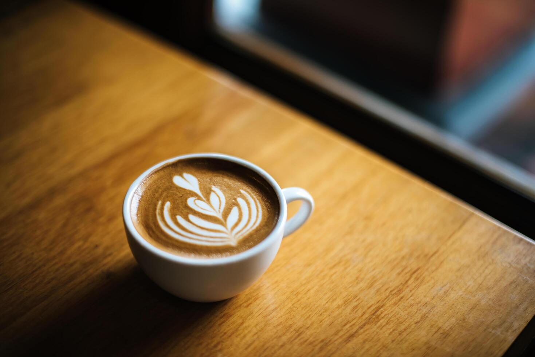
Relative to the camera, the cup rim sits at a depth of 0.453 m.
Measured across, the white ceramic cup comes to 0.105 m.
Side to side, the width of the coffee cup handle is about 0.017 m.
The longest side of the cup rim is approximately 0.098 m.
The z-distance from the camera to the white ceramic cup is 0.452 m.
